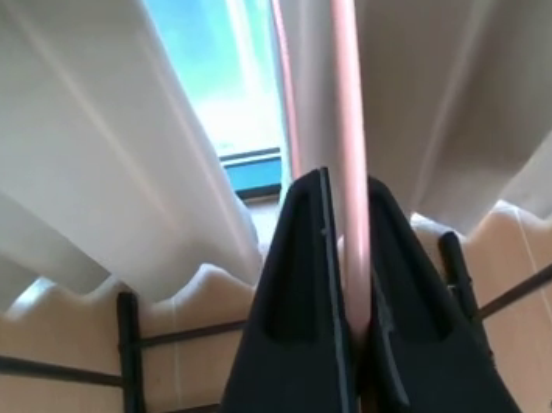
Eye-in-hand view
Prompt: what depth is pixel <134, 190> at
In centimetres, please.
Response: It's 79.5 centimetres away.

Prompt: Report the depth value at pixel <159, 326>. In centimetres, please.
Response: It's 116.9 centimetres away.

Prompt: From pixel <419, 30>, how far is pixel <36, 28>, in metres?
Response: Approximately 0.368 metres.

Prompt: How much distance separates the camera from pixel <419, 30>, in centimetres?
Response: About 51.6 centimetres from the camera.

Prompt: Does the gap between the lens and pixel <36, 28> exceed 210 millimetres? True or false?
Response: true

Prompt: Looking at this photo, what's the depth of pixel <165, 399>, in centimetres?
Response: 110.8 centimetres from the camera.

